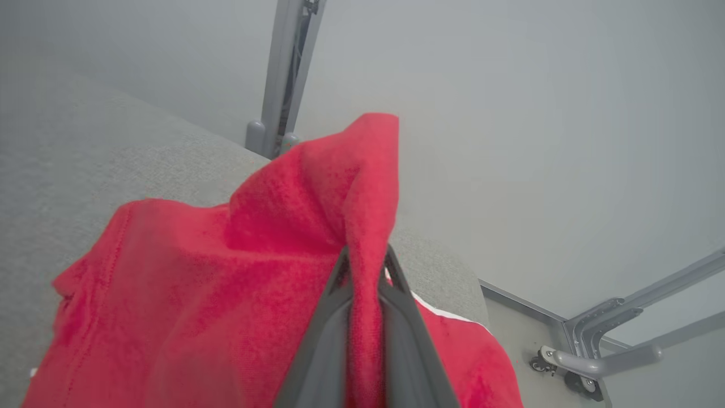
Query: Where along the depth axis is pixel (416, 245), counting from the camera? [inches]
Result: approx. 14.0 inches
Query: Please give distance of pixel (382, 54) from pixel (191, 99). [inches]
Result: approx. 15.9 inches
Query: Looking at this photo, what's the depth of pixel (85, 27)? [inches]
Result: approx. 20.1 inches
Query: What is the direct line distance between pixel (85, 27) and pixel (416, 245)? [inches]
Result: approx. 29.0 inches
